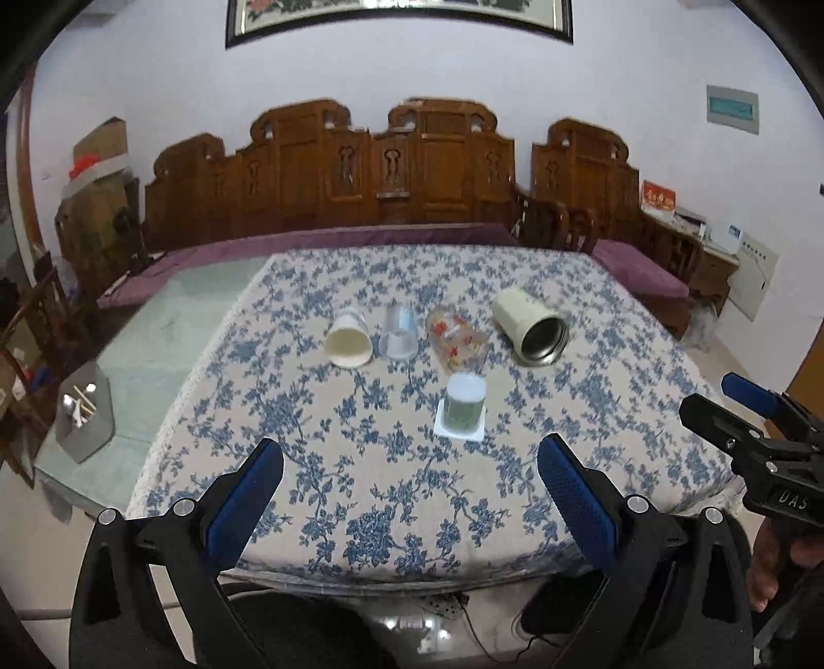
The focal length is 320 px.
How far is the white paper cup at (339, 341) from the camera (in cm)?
48.0
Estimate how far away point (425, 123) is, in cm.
121.7
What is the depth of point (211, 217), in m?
1.359
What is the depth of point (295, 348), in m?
0.508
